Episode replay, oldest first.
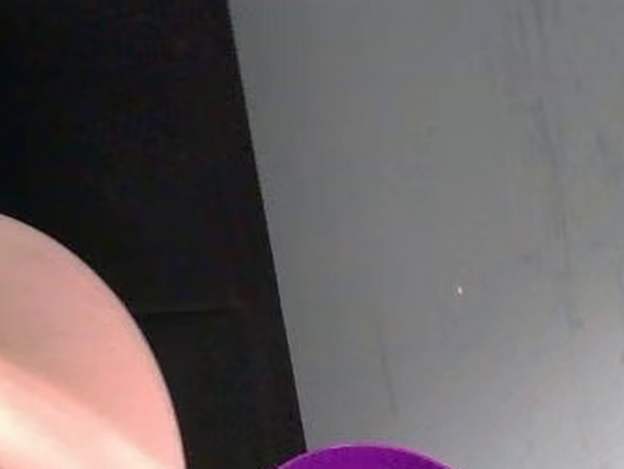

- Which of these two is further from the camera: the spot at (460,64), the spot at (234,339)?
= spot at (460,64)
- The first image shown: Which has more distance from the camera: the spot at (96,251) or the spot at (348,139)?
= spot at (348,139)
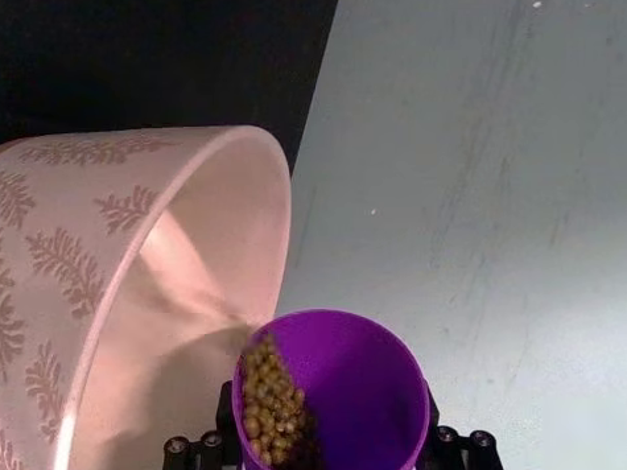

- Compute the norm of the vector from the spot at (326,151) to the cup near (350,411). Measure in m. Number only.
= 0.609
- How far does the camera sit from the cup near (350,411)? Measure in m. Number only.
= 0.171
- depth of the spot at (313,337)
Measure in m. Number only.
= 0.166
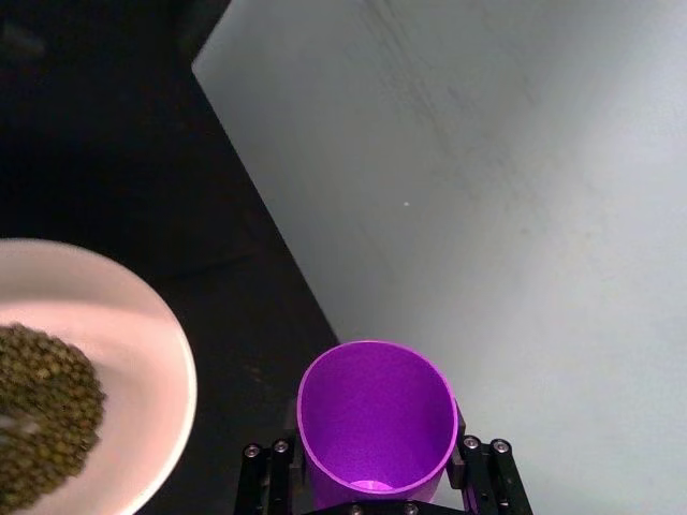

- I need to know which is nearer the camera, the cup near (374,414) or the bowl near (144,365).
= cup
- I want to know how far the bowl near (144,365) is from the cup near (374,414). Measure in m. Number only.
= 0.142
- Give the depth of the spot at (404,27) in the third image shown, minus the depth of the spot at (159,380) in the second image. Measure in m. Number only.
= 0.444
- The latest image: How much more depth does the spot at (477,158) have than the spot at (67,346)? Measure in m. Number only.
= 0.399
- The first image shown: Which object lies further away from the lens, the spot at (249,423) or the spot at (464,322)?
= spot at (464,322)
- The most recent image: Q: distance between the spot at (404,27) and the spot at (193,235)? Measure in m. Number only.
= 0.495
